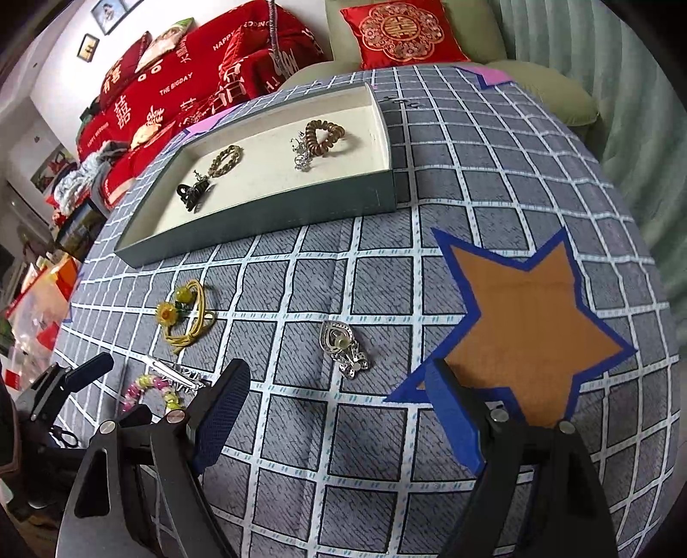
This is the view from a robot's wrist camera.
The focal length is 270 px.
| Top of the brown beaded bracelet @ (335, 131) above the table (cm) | 2 |
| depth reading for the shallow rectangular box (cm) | 22 |
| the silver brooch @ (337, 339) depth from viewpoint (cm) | 13 |
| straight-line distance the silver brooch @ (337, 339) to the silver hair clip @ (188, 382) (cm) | 10 |
